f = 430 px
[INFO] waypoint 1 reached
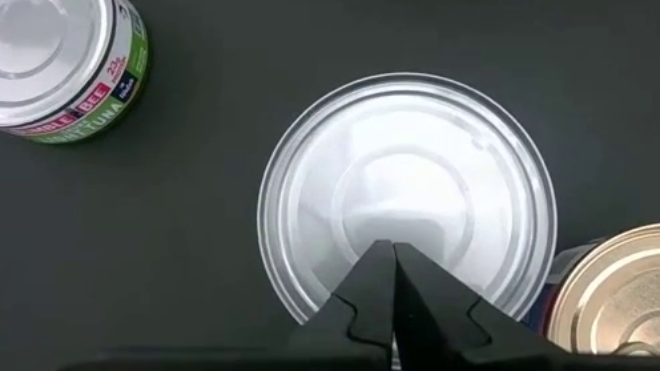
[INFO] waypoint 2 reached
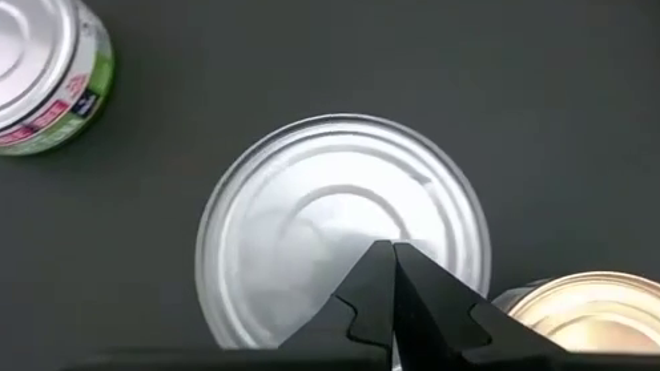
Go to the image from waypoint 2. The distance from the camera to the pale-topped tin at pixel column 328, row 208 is 130 millimetres.
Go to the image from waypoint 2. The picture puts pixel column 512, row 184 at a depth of 191 millimetres.
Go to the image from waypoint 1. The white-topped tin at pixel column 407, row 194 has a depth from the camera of 120 millimetres.
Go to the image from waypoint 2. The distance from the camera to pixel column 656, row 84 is 195 millimetres.
